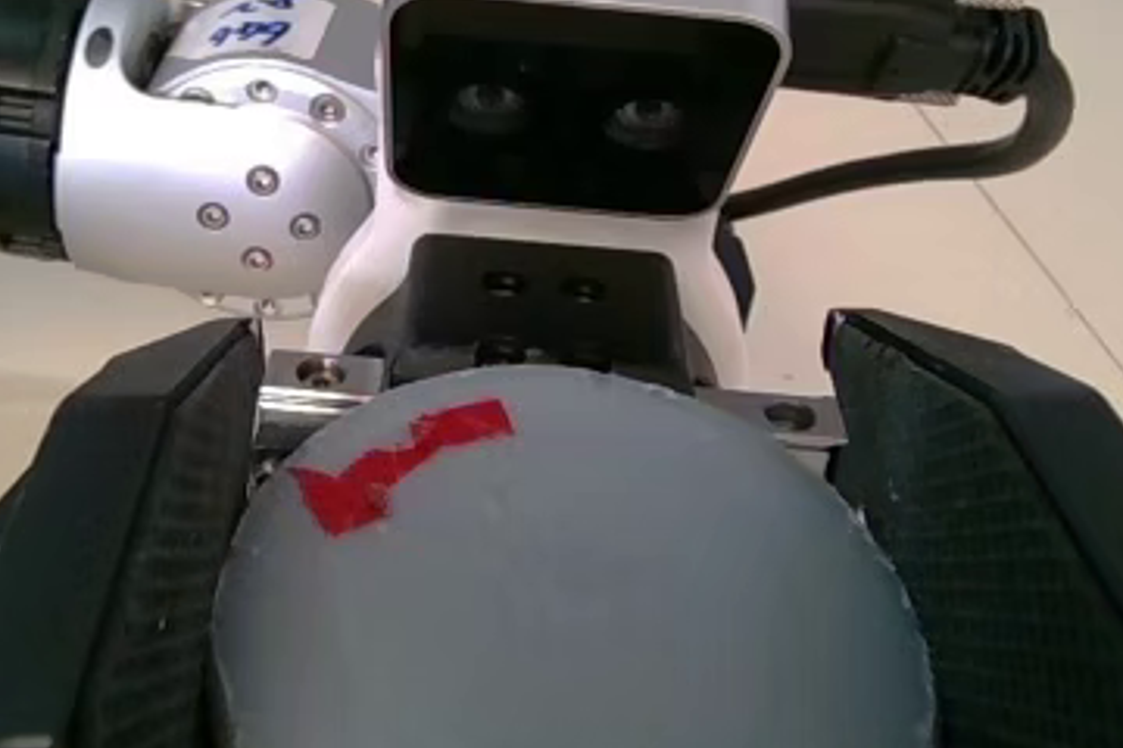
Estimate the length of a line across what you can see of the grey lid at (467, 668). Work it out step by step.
Real size ≈ 4.4 cm
Edge pixels: (219, 668), (924, 668)
Size in the image = 924 - 219 = 705 px
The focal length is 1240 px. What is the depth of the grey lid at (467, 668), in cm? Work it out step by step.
Depth = focal length * real size / size in the image = 1240 * 4.4 / 705 = 7.7 cm
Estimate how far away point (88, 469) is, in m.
0.071
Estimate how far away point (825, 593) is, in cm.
8.1
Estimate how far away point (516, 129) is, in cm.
13.9
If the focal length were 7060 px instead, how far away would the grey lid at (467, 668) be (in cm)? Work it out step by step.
Depth = focal length * real size / size in the image = 7060 * 4.4 / 705 = 44.1 cm
